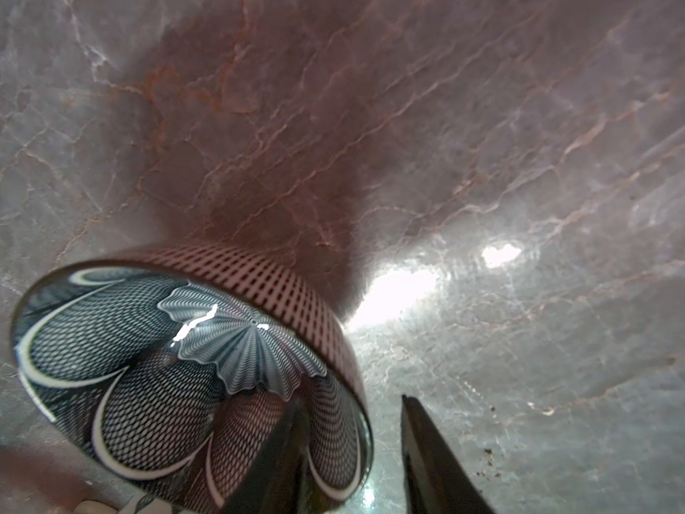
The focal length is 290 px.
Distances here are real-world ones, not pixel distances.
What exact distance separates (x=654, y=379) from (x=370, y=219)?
149 mm

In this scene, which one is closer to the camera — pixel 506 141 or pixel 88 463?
pixel 506 141

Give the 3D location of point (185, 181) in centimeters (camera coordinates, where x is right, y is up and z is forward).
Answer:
(-6.5, 2.9, 12.0)

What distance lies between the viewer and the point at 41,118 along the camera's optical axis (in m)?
0.12

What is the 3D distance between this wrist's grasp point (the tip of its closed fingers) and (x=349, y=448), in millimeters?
11

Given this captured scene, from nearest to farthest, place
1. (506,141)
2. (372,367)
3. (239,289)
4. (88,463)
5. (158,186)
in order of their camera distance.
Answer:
1. (239,289)
2. (506,141)
3. (158,186)
4. (372,367)
5. (88,463)

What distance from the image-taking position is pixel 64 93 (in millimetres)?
111

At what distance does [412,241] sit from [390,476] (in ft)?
0.55

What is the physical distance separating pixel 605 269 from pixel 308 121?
0.12 m

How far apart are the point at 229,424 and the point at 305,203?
102mm

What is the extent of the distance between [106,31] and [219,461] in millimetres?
160

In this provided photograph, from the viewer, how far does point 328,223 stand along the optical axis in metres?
0.12

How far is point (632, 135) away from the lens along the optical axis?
0.09 m

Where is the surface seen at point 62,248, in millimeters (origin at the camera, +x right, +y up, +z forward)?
(-140, 4, 148)

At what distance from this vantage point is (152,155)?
0.385ft

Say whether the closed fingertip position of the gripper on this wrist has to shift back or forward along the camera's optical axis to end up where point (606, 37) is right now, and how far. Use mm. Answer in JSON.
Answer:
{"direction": "back", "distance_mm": 17}

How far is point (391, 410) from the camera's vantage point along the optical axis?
0.17m

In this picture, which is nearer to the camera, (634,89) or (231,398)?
(634,89)

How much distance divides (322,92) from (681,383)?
196 mm

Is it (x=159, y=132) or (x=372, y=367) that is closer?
(x=159, y=132)

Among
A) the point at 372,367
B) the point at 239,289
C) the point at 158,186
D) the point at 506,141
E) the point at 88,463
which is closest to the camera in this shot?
the point at 239,289

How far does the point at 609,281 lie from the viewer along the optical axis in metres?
0.11

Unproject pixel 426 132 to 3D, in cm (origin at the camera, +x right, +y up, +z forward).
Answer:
(2.9, 4.0, 9.8)

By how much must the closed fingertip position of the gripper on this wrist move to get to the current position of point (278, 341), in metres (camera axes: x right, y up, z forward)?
(-0.032, 0.013, 0.039)

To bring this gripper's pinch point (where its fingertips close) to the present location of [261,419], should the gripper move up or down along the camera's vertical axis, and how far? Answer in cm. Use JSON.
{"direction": "down", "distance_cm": 2.1}

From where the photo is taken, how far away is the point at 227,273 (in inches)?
2.89

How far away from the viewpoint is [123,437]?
11.9 cm
